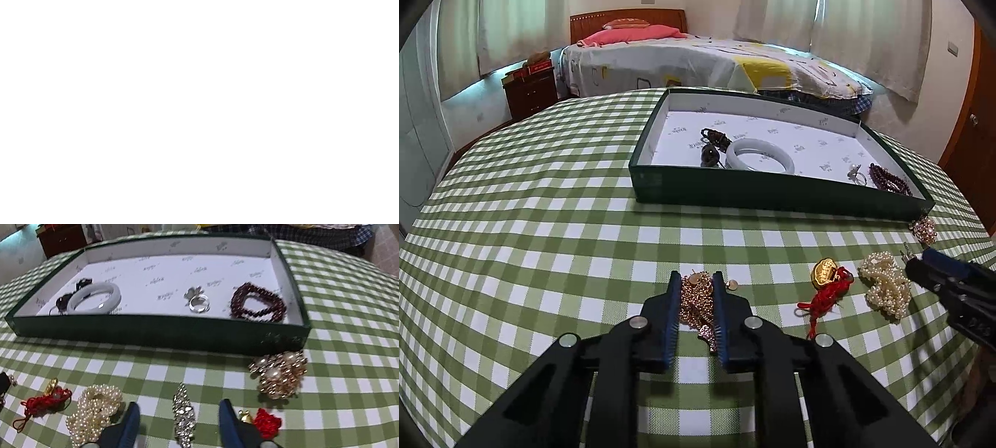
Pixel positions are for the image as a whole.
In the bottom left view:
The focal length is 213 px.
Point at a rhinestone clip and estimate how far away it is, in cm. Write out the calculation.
Location: (184, 422)
Edges: (174, 420), (196, 418)
Span in pixels = √((196 - 174)² + (420 - 418)²) = 22 px
Actual span ≈ 1.4 cm
Depth = focal length × actual span / span in pixels = 213 × 1.4 / 22 = 13.6 cm
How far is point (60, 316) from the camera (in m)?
0.173
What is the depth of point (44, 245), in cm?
157.7
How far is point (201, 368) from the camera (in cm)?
15.8
